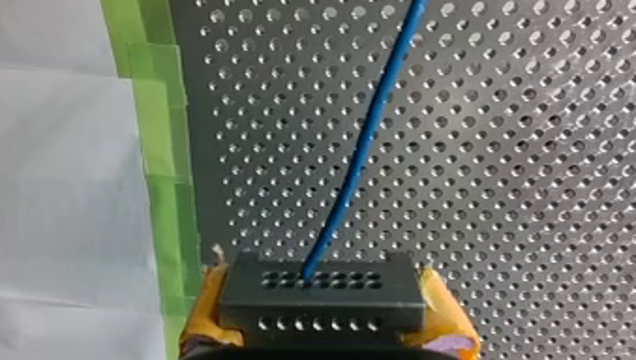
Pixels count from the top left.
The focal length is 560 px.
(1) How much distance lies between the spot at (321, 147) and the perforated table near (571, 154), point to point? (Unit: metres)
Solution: Looks like 0.188m.
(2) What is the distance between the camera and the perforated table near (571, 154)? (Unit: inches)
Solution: The depth is 16.8in.
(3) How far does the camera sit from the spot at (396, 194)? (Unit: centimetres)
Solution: 45.7cm.
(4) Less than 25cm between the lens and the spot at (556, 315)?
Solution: no
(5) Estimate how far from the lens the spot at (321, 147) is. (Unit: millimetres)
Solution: Estimated at 444mm.
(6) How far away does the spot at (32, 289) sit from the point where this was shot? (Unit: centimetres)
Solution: That's 56.2cm.
